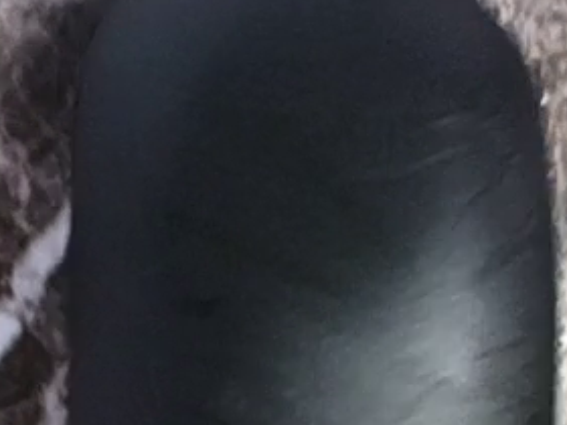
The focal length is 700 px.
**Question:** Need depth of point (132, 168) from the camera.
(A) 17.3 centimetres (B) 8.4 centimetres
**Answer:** (B) 8.4 centimetres

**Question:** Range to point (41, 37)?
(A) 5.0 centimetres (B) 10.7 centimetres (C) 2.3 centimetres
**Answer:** (B) 10.7 centimetres

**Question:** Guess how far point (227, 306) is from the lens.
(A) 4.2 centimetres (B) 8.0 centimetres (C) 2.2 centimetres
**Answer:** (B) 8.0 centimetres

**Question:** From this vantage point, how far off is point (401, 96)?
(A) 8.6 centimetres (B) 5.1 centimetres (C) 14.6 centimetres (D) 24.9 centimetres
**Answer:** (A) 8.6 centimetres

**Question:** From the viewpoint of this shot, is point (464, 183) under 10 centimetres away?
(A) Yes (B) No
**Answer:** (A) Yes

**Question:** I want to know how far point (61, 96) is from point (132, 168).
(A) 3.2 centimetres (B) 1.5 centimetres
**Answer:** (A) 3.2 centimetres

